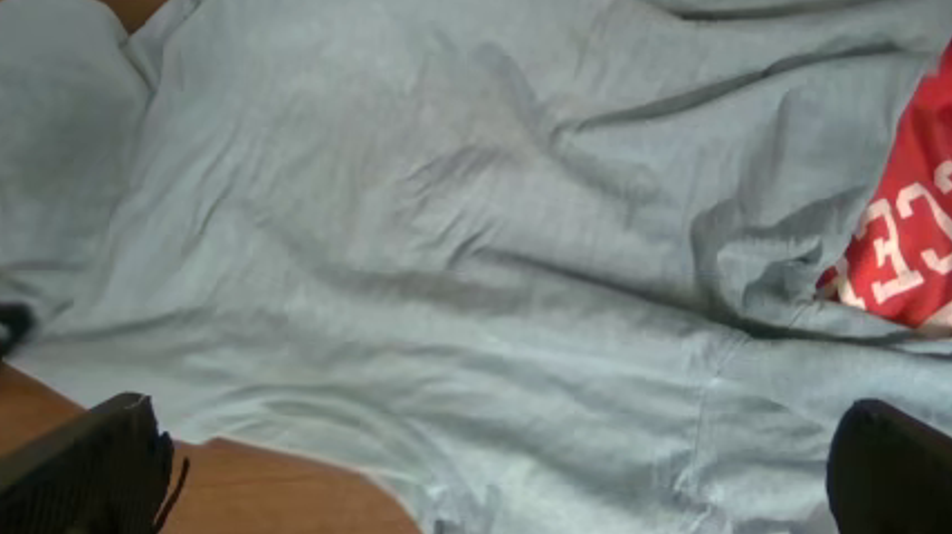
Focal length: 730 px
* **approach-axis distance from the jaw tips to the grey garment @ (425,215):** 31.6 cm
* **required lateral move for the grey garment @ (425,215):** left
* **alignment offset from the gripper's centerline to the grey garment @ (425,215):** 4.5 cm to the left, 13.6 cm down
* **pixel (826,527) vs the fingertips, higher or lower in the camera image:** lower
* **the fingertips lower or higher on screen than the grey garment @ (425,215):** lower
